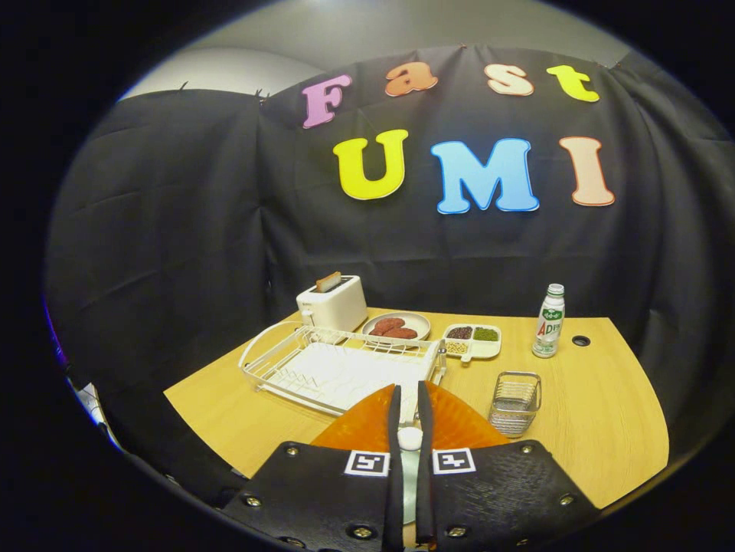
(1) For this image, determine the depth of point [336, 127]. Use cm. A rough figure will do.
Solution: around 87 cm
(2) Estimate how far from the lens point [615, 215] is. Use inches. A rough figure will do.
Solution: around 20 in
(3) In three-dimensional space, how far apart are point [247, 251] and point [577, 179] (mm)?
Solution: around 1348 mm
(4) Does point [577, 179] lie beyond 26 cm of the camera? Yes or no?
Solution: yes
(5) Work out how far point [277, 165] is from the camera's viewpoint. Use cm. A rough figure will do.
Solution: around 103 cm
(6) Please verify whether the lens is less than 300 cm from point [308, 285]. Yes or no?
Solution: yes
